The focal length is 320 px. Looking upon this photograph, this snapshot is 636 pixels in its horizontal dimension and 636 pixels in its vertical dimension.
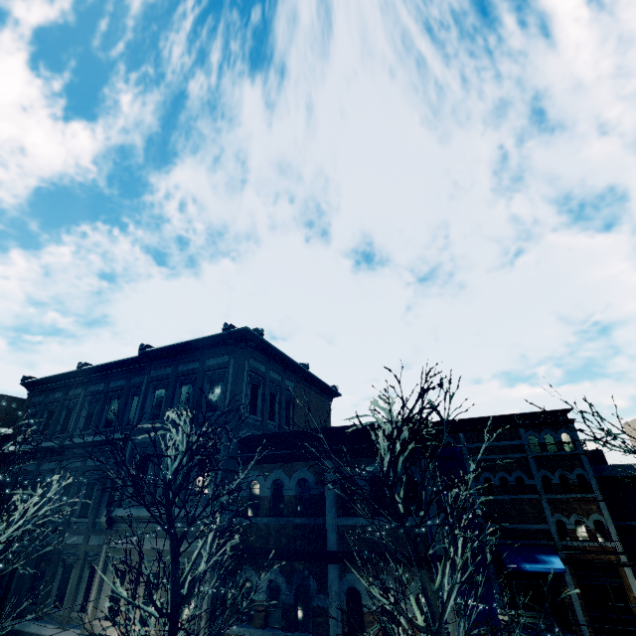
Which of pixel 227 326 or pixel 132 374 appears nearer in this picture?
pixel 227 326

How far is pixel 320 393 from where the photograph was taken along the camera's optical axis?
828 inches

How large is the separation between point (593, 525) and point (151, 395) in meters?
26.5

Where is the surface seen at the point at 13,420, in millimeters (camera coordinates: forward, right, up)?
(22422, -21476, -7252)

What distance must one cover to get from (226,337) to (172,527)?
814 cm

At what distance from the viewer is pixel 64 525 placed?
1388 cm

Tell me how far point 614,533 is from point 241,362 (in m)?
23.8

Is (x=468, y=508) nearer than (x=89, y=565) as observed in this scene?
Yes

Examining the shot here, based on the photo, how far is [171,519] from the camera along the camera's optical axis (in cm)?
656

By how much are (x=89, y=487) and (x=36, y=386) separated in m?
8.65

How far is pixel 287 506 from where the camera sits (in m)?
10.6

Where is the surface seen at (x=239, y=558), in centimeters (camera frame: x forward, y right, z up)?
(1052, -258, -797)

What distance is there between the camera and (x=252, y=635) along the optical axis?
9.36m

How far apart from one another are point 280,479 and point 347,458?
5898mm

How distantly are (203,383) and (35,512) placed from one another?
10621 millimetres

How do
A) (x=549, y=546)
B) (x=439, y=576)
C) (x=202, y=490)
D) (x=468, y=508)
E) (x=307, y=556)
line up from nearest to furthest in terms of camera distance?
(x=468, y=508) < (x=439, y=576) < (x=202, y=490) < (x=307, y=556) < (x=549, y=546)

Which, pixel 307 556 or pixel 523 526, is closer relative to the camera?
pixel 307 556

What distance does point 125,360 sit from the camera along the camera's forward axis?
1622cm

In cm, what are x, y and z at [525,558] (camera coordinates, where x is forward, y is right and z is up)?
(1892, 1233, -1434)

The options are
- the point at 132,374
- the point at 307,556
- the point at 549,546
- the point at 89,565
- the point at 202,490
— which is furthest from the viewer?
the point at 549,546

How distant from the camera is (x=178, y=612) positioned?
22.3 feet

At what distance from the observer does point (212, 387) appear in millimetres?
13836

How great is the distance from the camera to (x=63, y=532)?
1373 centimetres
